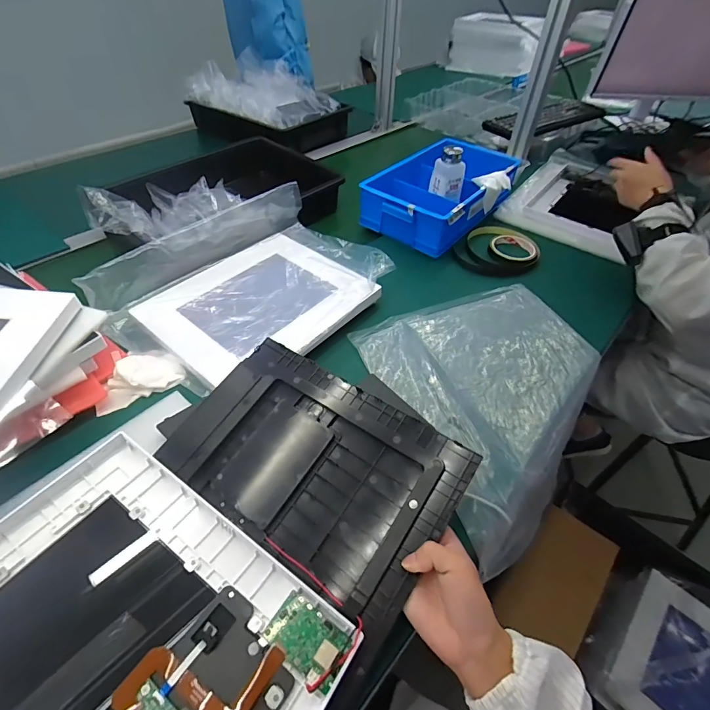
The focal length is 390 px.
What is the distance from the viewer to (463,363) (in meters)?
0.585

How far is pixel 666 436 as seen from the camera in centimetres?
82.1

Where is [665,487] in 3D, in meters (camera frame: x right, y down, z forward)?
(0.816, 0.350, 1.039)

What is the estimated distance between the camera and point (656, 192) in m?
0.625

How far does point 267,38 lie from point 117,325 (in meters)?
1.281

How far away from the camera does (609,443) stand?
1086 millimetres

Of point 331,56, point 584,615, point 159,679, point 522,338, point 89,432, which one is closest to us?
point 159,679

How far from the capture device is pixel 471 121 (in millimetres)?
1142

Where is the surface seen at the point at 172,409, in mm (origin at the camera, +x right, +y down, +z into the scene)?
(-227, 67, 491)

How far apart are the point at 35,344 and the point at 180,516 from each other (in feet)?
0.818

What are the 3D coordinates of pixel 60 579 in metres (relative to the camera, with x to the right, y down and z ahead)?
(-0.492, 0.374, 0.659)

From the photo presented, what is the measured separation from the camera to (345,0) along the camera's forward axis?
5.904ft

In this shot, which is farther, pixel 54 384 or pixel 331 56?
pixel 331 56

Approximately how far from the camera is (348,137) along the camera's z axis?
1155mm

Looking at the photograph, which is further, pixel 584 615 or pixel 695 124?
pixel 695 124

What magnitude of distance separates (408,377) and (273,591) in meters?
0.312

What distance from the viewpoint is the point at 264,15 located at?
1.279 m

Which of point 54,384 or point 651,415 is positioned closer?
point 54,384

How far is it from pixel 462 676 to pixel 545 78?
103.8 centimetres

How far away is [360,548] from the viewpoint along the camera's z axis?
1.185 feet

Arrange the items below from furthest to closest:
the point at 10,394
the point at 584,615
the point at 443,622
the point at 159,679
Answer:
the point at 584,615 → the point at 10,394 → the point at 443,622 → the point at 159,679

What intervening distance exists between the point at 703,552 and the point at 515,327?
1031 mm

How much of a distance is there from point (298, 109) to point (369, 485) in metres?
1.015
